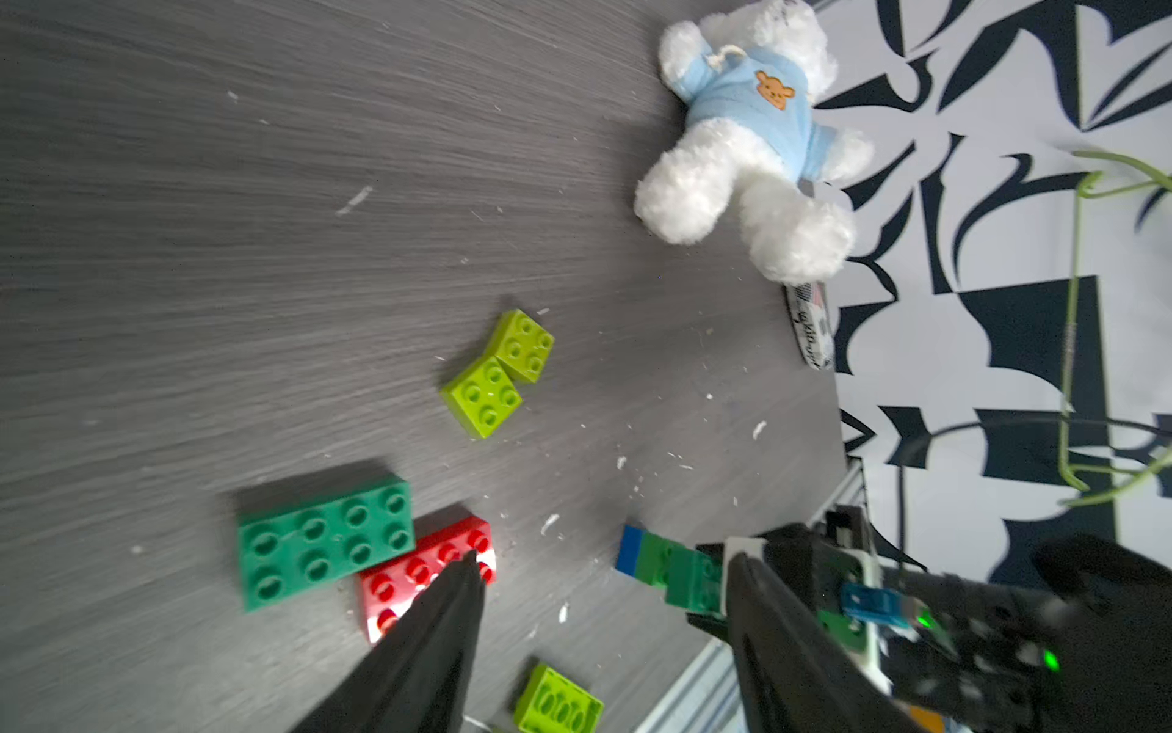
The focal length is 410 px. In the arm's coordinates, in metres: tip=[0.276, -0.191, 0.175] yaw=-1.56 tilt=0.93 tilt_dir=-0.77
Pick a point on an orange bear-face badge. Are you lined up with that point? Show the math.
Orange bear-face badge: pixel (775, 89)
Where the gripper would land if lowered straight down: (597, 584)
Error right in the picture ≈ 0.274 m
Error up in the picture ≈ 0.304 m
Picture right, in the arm's axes = (cos(yaw), sin(yaw)) = (cos(-1.56), sin(-1.56)) = (0.011, -1.000)
Picture up, in the arm's axes = (-sin(yaw), cos(yaw)) = (1.000, 0.011)
Move = error right × picture right + error up × picture up = 0.274 × (0.011, -1.000) + 0.304 × (1.000, 0.011) = (0.307, -0.271) m
New position = tip + move = (0.276, -0.191) + (0.307, -0.271) = (0.583, -0.462) m
Length of the move = √(0.307² + (-0.271)²) = 0.409 m
Lined up (within 0.02 m)? 0.409 ≥ 0.02, so no
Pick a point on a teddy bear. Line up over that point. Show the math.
Teddy bear: pixel (690, 190)
Where the gripper would land if lowered straight down: (597, 584)
Error right in the picture ≈ 0.174 m
Error up in the picture ≈ 0.188 m
Picture right, in the arm's axes = (cos(yaw), sin(yaw)) = (cos(-1.56), sin(-1.56)) = (0.011, -1.000)
Picture up, in the arm's axes = (-sin(yaw), cos(yaw)) = (1.000, 0.011)
Move = error right × picture right + error up × picture up = 0.174 × (0.011, -1.000) + 0.188 × (1.000, 0.011) = (0.190, -0.172) m
New position = tip + move = (0.276, -0.191) + (0.190, -0.172) = (0.466, -0.363) m
Length of the move = √(0.190² + (-0.172)²) = 0.256 m
Lined up to begin with (within 0.02 m)? 0.256 ≥ 0.02, so no
